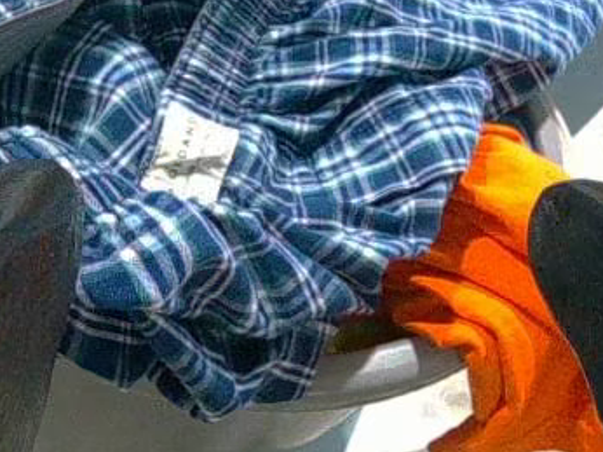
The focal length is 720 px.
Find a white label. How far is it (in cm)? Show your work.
Position in the image: (190, 161)
Endpoints: (158, 145), (227, 168)
Apparent size = sqrt((227 - 158)^2 + (168 - 145)^2) = 73 px
Actual size ≈ 2.4 cm
Depth = focal length * actual size / apparent size = 720 * 2.4 / 73 = 23.7 cm
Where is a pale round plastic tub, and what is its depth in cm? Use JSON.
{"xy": [386, 358], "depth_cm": 24.6}
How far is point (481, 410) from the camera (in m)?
0.260
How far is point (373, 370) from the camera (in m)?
0.242
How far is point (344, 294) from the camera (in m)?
0.210
